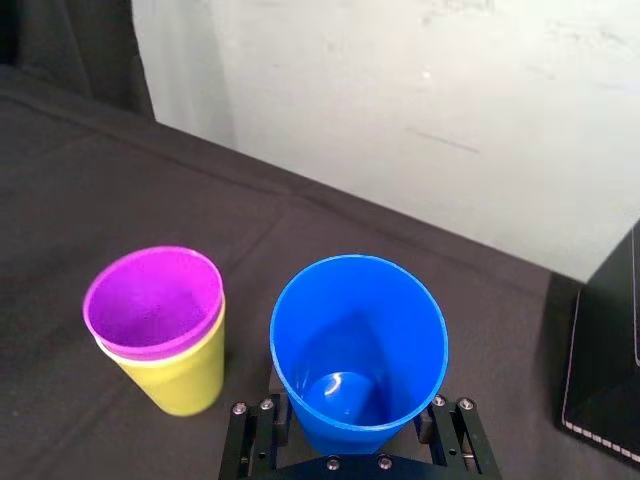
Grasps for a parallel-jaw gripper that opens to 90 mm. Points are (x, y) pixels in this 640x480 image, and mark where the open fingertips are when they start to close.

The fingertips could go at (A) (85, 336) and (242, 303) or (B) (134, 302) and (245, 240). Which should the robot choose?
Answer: A

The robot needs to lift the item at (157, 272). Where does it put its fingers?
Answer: [[80, 361], [242, 297]]

